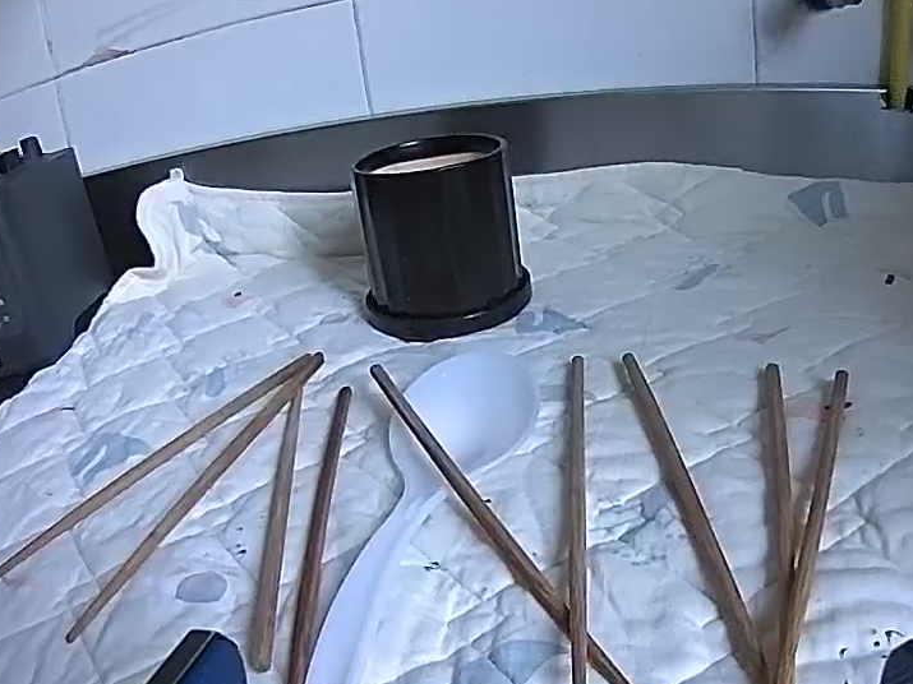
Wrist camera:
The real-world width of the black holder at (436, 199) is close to 9.7 centimetres.
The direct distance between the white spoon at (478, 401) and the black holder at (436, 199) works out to 13.7 centimetres.
